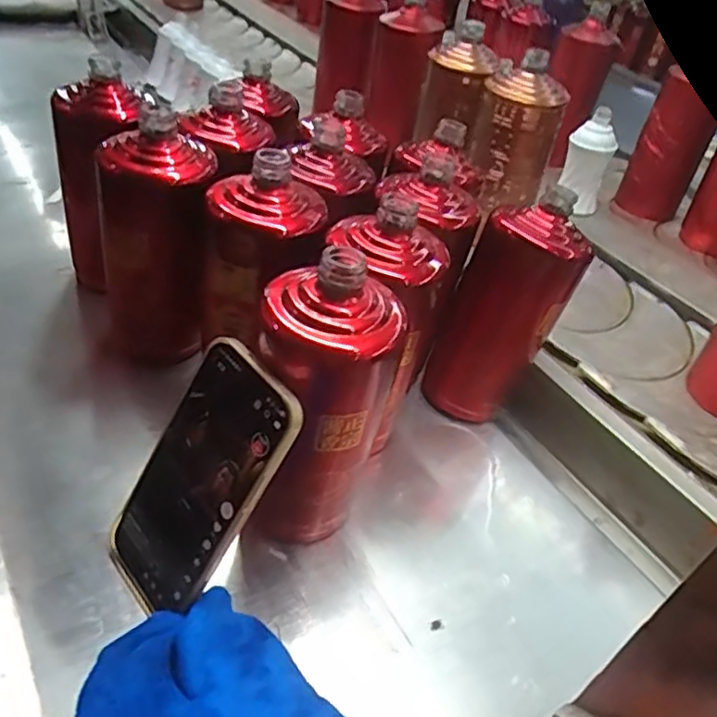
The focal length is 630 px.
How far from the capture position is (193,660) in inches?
12.96

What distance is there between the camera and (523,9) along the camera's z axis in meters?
0.857

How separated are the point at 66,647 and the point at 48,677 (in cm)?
1.7

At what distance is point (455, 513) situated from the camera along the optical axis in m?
0.476

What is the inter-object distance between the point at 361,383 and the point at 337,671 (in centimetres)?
17.2

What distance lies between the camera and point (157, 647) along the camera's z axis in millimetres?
337

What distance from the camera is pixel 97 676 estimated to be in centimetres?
32.8

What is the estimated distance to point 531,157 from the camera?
64.0 cm

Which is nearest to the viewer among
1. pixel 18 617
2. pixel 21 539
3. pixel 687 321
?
pixel 18 617

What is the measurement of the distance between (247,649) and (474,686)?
13.7 centimetres

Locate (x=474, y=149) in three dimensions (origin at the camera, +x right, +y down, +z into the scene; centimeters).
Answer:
(12.3, -22.1, 67.1)

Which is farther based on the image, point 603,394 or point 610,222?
point 610,222

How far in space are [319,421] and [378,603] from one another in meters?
0.137

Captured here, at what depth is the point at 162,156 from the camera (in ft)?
1.482

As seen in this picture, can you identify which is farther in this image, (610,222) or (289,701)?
(610,222)

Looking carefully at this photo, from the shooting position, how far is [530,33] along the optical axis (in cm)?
86.7

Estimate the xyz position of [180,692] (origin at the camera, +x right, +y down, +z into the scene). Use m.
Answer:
(-0.089, 0.167, 0.317)

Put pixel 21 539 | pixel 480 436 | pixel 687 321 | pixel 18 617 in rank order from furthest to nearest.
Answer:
pixel 687 321, pixel 480 436, pixel 21 539, pixel 18 617

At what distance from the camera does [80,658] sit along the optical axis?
35.0cm

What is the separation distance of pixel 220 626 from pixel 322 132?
13.95 inches

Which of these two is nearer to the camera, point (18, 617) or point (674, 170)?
point (18, 617)

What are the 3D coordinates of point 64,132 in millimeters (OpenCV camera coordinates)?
(-254, -196, 549)

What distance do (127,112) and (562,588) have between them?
502 millimetres
